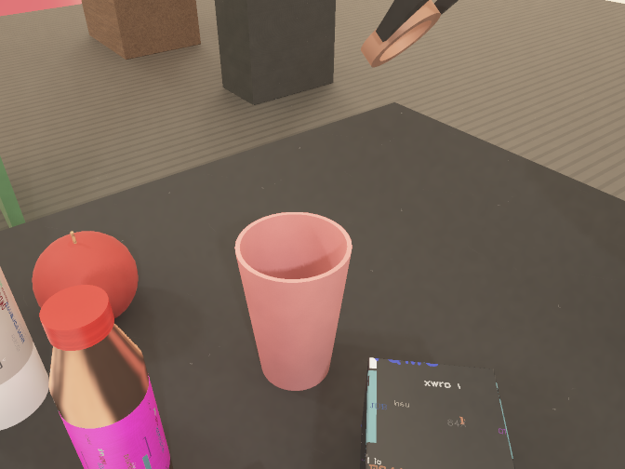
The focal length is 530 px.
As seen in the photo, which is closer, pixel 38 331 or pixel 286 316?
pixel 286 316

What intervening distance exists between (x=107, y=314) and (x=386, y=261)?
308 millimetres

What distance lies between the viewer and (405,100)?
2522 mm

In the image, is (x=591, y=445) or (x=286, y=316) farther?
(x=591, y=445)

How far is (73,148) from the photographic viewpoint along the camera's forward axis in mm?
2120

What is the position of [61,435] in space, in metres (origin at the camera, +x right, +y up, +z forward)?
(-0.168, -0.134, 0.347)

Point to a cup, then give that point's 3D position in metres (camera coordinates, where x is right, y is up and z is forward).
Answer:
(294, 305), at (-0.011, -0.043, 0.318)

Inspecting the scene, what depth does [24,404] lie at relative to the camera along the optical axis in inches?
13.86

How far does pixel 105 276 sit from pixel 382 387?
22.3 cm

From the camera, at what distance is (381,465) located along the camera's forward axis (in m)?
0.26

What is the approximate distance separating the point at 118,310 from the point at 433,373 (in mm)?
246

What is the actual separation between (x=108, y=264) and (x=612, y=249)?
45.8cm

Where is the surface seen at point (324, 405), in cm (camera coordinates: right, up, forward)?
(0.8, -11.9, 37.0)

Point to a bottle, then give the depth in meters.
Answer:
(101, 384), 0.244 meters

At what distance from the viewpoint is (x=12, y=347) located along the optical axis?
0.33 m

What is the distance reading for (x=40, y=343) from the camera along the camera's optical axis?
1.352ft

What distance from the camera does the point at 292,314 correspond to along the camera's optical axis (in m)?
0.32

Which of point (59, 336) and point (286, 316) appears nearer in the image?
point (59, 336)

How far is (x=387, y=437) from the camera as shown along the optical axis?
0.27 metres
